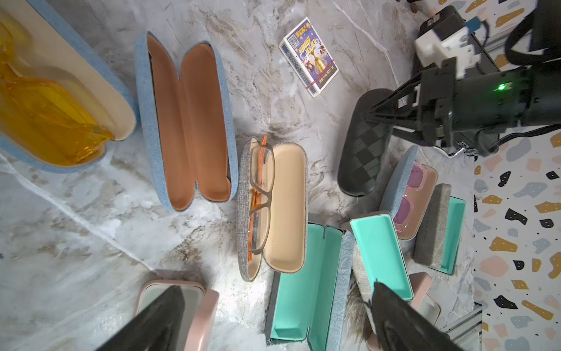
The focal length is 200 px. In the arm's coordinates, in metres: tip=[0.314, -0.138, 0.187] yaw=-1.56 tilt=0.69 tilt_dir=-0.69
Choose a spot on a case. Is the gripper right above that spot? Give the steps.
Case: at (308, 294)
Spot straight below the gripper: (212, 231)
Error right in the image ≈ 0.135 m
Error up in the image ≈ -0.097 m
Image right, in the arm's axes = (cos(yaw), sin(yaw)) = (cos(-1.56), sin(-1.56)) = (0.011, -1.000)
Image up, in the arm's axes = (-sin(yaw), cos(yaw)) = (1.000, 0.011)
Move = error right × image right + error up × image up = 0.135 × (0.011, -1.000) + (-0.097) × (1.000, 0.011) = (-0.096, -0.136) m
New position = tip + move = (0.314, -0.138) + (-0.096, -0.136) = (0.218, -0.274) m
Distance to move = √((-0.096)² + (-0.136)²) = 0.166 m
Lined up (within 0.02 m)? 0.166 ≥ 0.02, so no
